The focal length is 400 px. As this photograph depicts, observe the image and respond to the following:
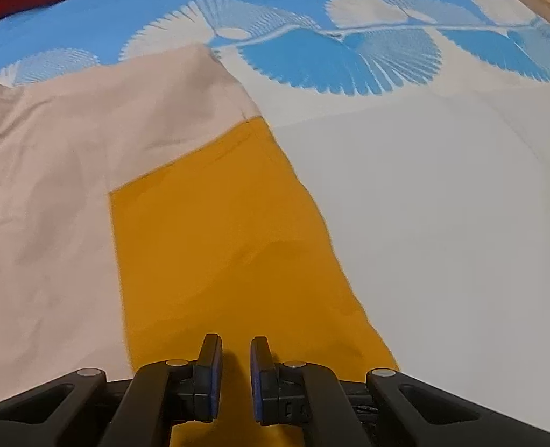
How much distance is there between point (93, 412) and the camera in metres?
0.072

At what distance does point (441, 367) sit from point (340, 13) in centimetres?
48.9

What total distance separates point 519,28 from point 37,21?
2.816 ft

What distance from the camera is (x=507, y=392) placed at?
21.2 centimetres

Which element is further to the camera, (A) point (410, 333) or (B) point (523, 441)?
(A) point (410, 333)

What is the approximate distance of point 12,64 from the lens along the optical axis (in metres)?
0.498

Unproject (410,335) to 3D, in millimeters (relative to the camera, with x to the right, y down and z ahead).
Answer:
(86, 69, 238)

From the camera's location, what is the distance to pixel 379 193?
0.307m

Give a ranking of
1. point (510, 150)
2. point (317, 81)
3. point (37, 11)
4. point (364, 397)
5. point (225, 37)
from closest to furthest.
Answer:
point (364, 397) → point (510, 150) → point (317, 81) → point (225, 37) → point (37, 11)

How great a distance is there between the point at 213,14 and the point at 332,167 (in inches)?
13.83

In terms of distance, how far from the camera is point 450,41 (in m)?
0.477

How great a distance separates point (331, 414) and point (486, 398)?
20.0cm

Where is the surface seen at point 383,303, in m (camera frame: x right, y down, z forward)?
(0.070, 0.051, 0.251)

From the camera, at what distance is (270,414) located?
0.089 metres

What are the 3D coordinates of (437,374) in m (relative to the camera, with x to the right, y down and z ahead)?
(0.102, 0.090, 0.222)

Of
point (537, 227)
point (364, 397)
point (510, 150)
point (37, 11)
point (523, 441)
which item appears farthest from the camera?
point (37, 11)

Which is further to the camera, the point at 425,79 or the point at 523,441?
the point at 425,79

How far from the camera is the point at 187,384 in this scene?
93 mm

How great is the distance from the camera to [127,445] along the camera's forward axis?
0.185 ft

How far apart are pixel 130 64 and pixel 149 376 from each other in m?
0.351

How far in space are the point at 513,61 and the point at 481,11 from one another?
0.579 ft

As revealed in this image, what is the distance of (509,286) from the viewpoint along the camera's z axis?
25.7 centimetres

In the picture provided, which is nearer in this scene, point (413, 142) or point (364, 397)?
point (364, 397)
